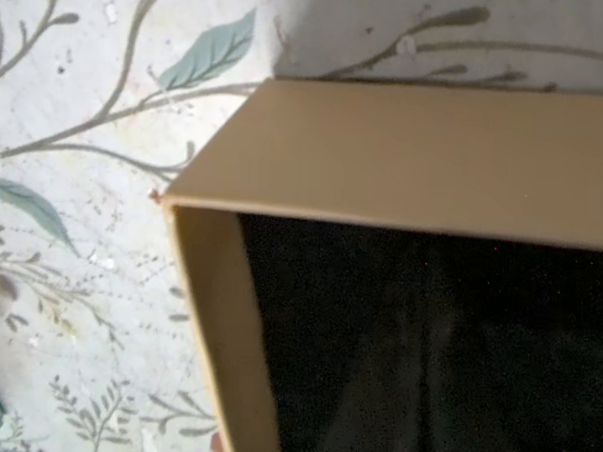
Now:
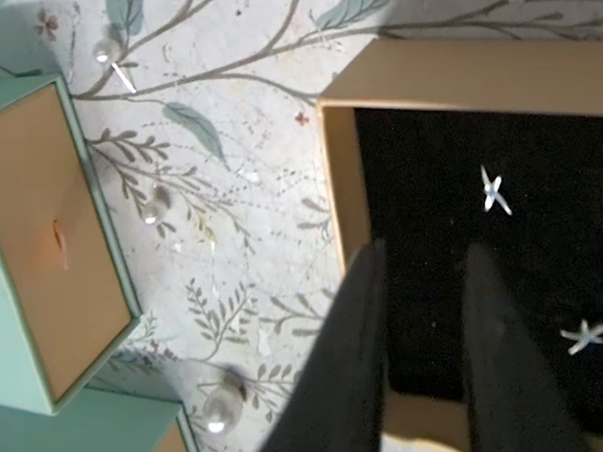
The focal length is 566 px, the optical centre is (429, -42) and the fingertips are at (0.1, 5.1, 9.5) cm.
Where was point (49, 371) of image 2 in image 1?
out of view
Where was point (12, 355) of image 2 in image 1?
out of view
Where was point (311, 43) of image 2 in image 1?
[155, 106]
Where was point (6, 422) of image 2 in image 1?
out of view
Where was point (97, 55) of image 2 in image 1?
out of view
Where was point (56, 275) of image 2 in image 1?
out of view
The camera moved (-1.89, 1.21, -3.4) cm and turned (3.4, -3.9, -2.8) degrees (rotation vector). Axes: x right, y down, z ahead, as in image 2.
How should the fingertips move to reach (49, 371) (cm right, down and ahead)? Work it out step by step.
Same point in image 1: out of view, so can't triangulate
Estimated depth ≈ 17.4 cm
Right of the camera ≈ -11.7 cm
Down from the camera ≈ 11.9 cm
Offset = (right, down, depth) - fingertips = (-11.7, 11.9, 17.4) - (0.1, 5.1, 9.5) = (-11.8, 6.8, 7.9) cm
Between the fingers? no
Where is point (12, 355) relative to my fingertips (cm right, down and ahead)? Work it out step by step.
Same point in image 1: out of view, so can't triangulate
Estimated depth ≈ 17.3 cm
Right of the camera ≈ -12.8 cm
Down from the camera ≈ 11.4 cm
Offset = (right, down, depth) - fingertips = (-12.8, 11.4, 17.3) - (0.1, 5.1, 9.5) = (-12.9, 6.3, 7.8) cm
Between the fingers? no
